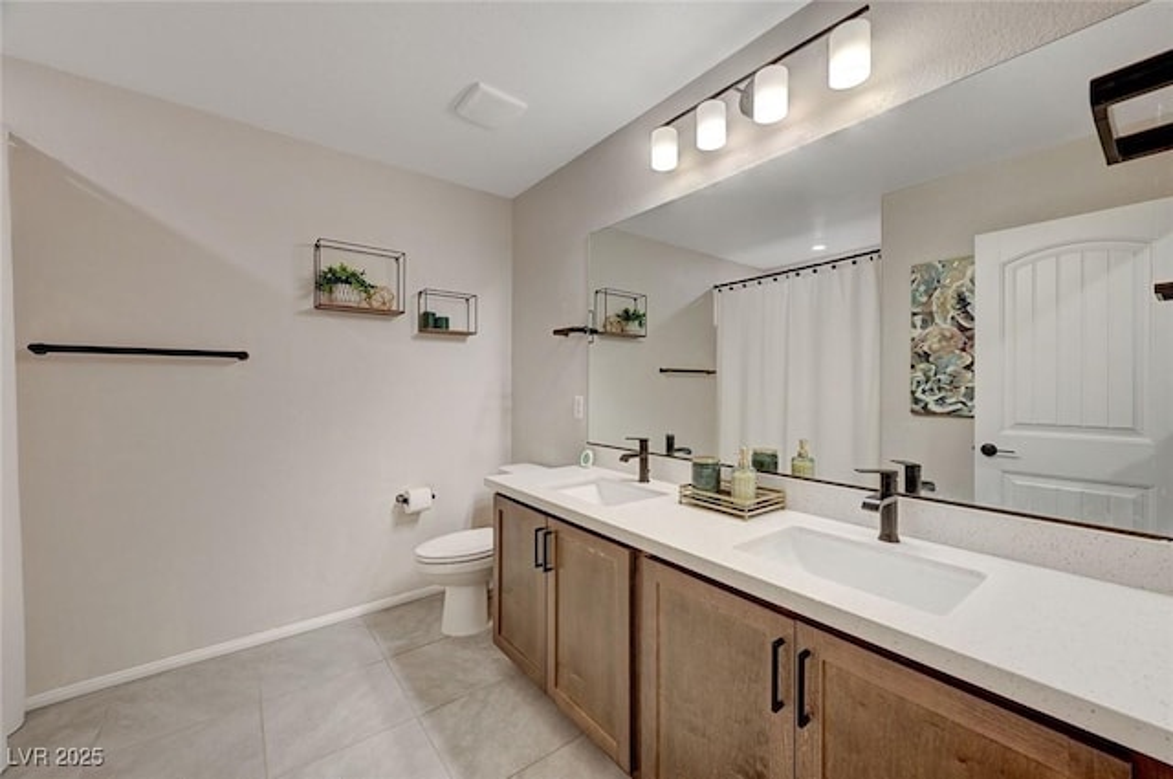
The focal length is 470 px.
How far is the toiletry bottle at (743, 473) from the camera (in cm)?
156.1
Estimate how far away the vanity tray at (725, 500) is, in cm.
158.5
